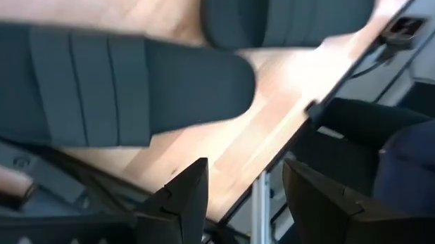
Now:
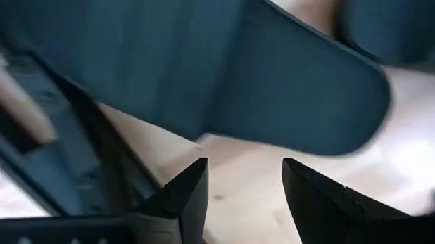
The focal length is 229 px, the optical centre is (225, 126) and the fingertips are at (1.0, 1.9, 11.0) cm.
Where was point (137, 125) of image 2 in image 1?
[93, 149]
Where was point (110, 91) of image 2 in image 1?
[75, 138]
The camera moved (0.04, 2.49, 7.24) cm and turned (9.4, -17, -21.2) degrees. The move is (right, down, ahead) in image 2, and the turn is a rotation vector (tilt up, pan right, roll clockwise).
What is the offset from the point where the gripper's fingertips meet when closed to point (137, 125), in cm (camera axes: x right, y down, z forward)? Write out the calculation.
Same point in image 1: (93, 149)
Lens distortion: small
Corrected for the turn = (93, 149) rotated by (-9.4, 17, 21.2) degrees = (164, 149)
Disparity in x = 164 - 137 = 27 px
Pixels from centre = 164 - 225 = -61 px
Depth = (focal length * move right - pixels from centre * move ahead) / disparity = (229 * 0.04 - (-61) * 7.24) / 27 = (9.16 - (-441.64)) / 27 = 450.8 / 27 = 16.7 cm
Right of the camera = (x - centre x) * depth / focal length = (137 - 225) * 16.7 / 229 = -6.4 cm
Down from the camera = (y - centre y) * depth / focal length = (125 - 126) * 16.7 / 229 = -0.1 cm
From the fingertips = (right, down, depth) - fingertips = (-6.4, -0.1, 16.7) - (1.0, 1.9, 11.0) = (-7.4, -2.0, 5.7) cm
Is that point where the fingertips would close? no
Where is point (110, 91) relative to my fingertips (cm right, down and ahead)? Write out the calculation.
Same point in image 1: (75, 138)
Lens distortion: small
Corrected for the turn = (75, 138) rotated by (-9.4, 17, 21.2) degrees = (155, 135)
Disparity in x = 155 - 110 = 45 px
Pixels from centre = 155 - 225 = -70 px
Depth = (focal length * move right - pixels from centre * move ahead) / disparity = (229 * 0.04 - (-70) * 7.24) / 45 = (9.16 - (-506.8)) / 45 = 515.96 / 45 = 11.5 cm
Right of the camera = (x - centre x) * depth / focal length = (110 - 225) * 11.5 / 229 = -5.8 cm
Down from the camera = (y - centre y) * depth / focal length = (91 - 126) * 11.5 / 229 = -1.8 cm
From the fingertips = (right, down, depth) - fingertips = (-5.8, -1.8, 11.5) - (1.0, 1.9, 11.0) = (-6.8, -3.7, 0.5) cm
Is that point where the fingertips would close? no
